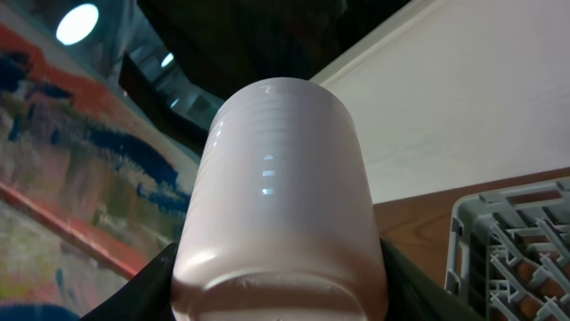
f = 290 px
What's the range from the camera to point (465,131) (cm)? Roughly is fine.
Approximately 52 centimeters.
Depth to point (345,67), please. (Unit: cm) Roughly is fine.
About 56 centimeters.
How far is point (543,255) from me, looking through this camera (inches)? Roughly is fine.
Around 16 inches.
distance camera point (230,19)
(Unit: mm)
Depth: 1388 millimeters.
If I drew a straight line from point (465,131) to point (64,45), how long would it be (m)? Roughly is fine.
About 1.37 meters apart.
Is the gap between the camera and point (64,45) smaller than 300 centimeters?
yes
